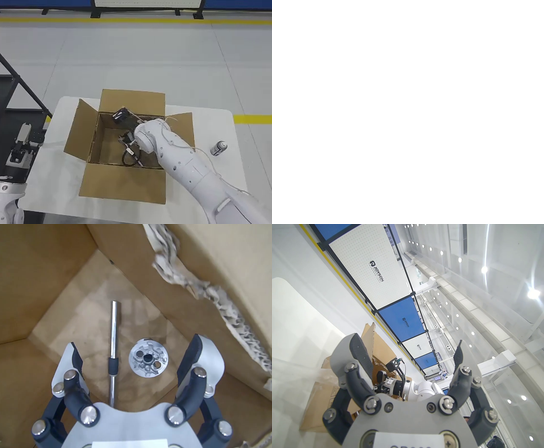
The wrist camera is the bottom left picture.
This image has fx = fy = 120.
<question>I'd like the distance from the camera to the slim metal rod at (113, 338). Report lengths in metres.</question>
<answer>0.211 m</answer>
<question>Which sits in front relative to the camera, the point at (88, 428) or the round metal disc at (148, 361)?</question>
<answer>the point at (88, 428)</answer>
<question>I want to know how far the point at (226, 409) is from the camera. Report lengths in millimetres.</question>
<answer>147 mm</answer>
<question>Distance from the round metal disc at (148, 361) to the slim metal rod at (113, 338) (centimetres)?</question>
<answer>7.5 cm</answer>
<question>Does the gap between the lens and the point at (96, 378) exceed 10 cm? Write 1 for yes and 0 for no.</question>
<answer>1</answer>
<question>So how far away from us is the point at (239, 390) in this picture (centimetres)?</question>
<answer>15.0 cm</answer>
